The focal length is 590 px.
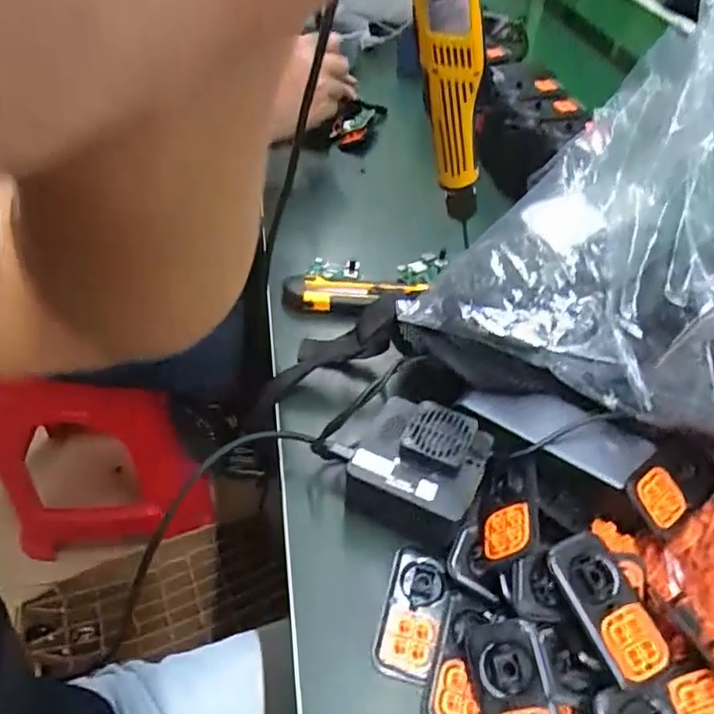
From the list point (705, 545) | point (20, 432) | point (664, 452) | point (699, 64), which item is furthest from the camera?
point (20, 432)

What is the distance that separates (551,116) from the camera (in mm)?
604

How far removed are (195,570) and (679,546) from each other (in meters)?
0.902

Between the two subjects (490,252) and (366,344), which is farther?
(366,344)

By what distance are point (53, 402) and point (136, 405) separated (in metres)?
0.129

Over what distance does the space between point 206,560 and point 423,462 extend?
0.829m

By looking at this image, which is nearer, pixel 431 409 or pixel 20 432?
pixel 431 409

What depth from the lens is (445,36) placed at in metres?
0.372

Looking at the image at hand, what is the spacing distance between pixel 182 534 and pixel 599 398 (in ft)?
3.090

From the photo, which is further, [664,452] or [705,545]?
[664,452]

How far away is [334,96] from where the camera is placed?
2.193ft

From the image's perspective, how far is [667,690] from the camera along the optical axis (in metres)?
0.294

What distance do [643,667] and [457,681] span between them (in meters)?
0.095

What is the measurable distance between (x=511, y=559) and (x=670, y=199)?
0.221m

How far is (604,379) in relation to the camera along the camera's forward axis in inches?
14.44

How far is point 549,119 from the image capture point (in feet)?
1.978

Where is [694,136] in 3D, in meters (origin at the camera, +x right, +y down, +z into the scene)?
(0.179, -0.117, 0.314)

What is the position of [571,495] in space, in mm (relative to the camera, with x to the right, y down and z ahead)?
(131, 85, 358)

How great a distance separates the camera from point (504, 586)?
1.099ft

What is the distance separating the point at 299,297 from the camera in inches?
20.82

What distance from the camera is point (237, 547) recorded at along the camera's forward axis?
1.132 metres

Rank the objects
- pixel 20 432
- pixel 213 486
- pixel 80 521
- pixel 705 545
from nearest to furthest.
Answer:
1. pixel 705 545
2. pixel 20 432
3. pixel 80 521
4. pixel 213 486

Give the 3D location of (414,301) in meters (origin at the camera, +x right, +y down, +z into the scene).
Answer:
(0.041, -0.040, 0.425)
